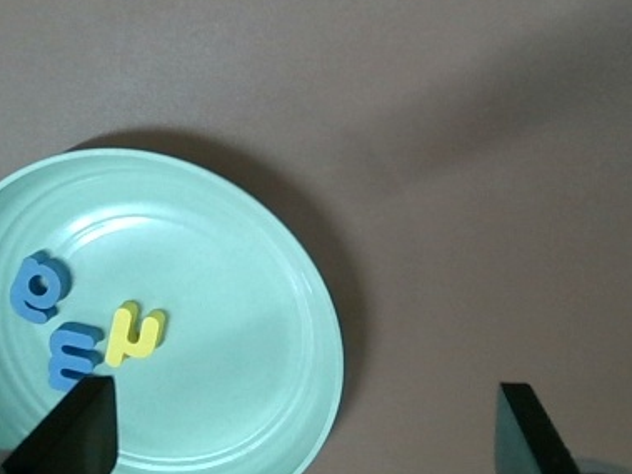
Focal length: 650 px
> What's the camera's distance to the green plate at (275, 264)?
approximately 30.6cm
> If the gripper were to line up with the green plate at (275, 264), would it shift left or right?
left
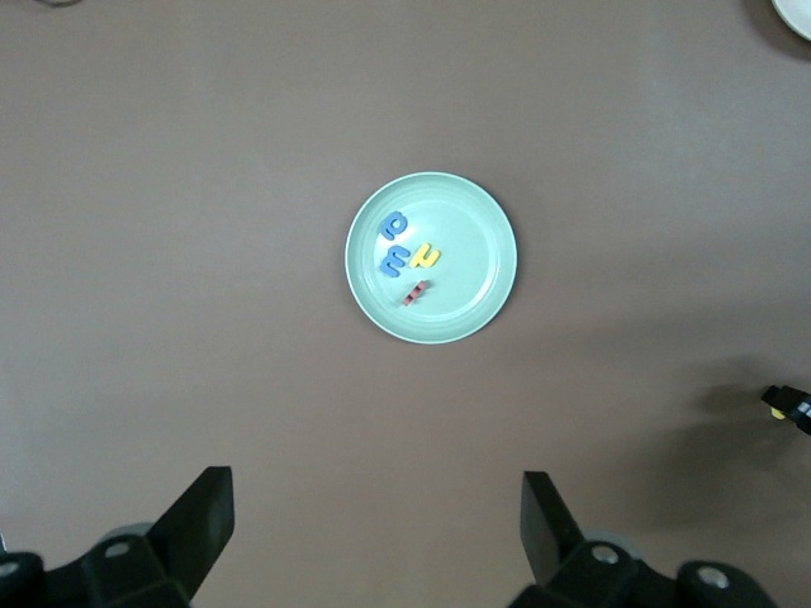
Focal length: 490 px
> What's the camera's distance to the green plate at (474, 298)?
approximately 58.9cm
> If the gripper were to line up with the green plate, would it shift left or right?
right
